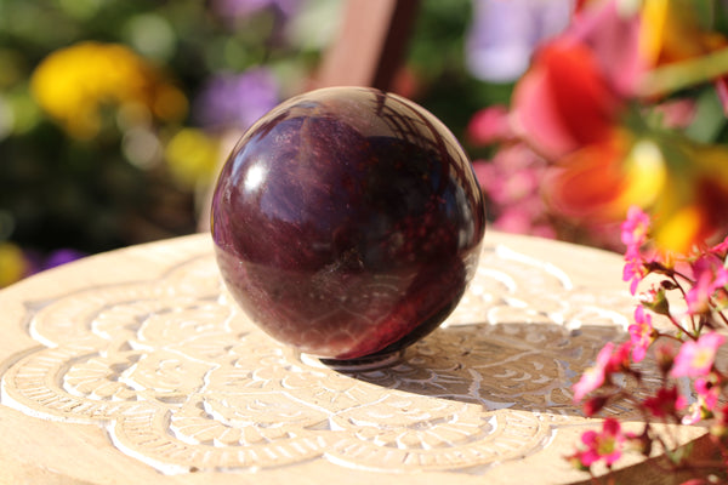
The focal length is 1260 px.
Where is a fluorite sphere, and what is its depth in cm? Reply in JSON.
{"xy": [347, 223], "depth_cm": 26.5}
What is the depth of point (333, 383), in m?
0.279
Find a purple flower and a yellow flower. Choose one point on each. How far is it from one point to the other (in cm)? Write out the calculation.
Purple flower: at (237, 100), depth ≈ 59.8 cm
Yellow flower: at (100, 86), depth ≈ 56.1 cm
Difference in the image plane ≈ 5.7 cm
Depth difference = 59.8 - 56.1 = 3.7 cm
Distance = sqrt(difference in the image plane^2 + depth difference^2) = sqrt(5.7^2 + 3.7^2) = 6.8 cm
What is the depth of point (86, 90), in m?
0.554
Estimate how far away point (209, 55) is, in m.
0.635
